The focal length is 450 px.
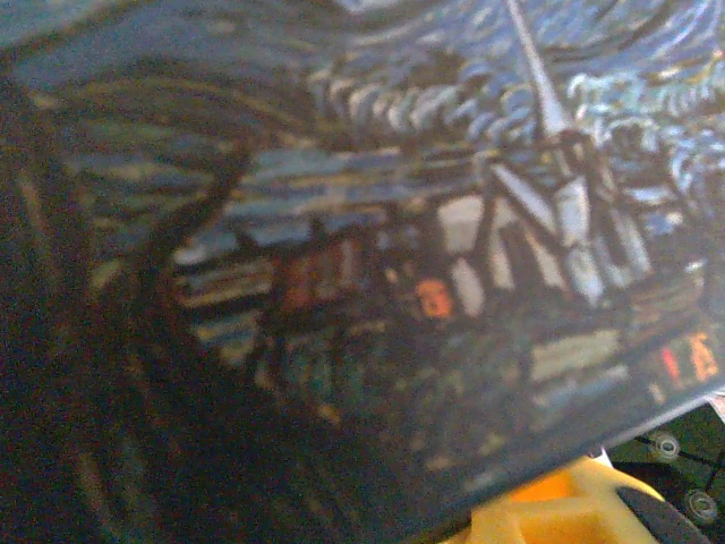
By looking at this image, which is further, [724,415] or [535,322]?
[724,415]

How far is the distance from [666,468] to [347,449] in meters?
0.131

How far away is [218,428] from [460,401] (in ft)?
0.119

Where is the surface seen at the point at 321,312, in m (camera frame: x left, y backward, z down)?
(0.006, -0.069, 0.006)

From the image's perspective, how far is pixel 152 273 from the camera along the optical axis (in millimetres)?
67

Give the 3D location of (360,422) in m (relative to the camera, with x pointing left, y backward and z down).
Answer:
(0.000, -0.066, 0.022)

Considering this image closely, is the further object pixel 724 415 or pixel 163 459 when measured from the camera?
pixel 724 415

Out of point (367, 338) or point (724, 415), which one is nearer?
point (367, 338)

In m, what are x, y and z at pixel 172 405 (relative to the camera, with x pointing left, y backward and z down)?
(0.026, -0.063, 0.018)

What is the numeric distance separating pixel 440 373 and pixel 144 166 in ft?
0.187

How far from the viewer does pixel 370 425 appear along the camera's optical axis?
0.217 feet

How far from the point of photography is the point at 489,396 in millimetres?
70

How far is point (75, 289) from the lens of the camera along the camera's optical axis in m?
0.065

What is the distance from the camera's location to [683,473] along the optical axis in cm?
14.0

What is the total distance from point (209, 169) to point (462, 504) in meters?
0.064

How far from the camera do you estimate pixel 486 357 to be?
0.072 metres

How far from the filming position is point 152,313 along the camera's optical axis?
0.066 m

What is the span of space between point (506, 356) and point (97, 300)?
0.207ft

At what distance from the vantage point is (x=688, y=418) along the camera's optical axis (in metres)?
0.142

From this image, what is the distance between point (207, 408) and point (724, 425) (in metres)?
0.157

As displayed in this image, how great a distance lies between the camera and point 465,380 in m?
0.070
